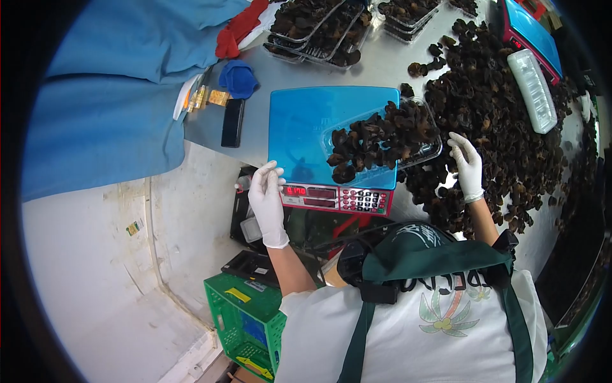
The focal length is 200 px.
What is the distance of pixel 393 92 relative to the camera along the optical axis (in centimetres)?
35.3

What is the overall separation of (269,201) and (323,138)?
0.168 meters

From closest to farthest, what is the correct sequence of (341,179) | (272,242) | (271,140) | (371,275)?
(371,275) → (272,242) → (341,179) → (271,140)

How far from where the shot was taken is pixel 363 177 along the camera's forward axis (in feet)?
1.289

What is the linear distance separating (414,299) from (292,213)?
1345 millimetres

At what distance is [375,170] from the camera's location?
0.389m

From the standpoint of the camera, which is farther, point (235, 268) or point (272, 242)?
point (235, 268)

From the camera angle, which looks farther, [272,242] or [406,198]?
[406,198]

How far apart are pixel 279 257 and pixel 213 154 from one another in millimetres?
894

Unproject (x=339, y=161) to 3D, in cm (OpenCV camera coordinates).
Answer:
(3.8, -6.4, 37.8)

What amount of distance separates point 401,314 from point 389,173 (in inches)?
11.17

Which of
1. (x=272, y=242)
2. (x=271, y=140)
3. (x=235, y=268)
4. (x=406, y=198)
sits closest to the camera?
(x=272, y=242)

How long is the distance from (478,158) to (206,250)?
4.894 ft

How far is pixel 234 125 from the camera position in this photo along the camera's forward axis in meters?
0.557

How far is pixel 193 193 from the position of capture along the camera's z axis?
91.9cm

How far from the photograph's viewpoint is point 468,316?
0.140 meters

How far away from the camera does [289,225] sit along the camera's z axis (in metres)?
1.524

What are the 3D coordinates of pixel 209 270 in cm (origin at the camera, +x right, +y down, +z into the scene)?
(-78.5, 53.6, 116.0)

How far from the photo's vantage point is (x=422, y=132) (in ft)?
1.076

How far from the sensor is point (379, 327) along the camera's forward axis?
17.0 centimetres

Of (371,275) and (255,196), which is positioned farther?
(255,196)

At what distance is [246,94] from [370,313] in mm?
633

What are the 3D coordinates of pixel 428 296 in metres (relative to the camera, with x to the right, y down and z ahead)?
(0.127, 0.119, 0.182)
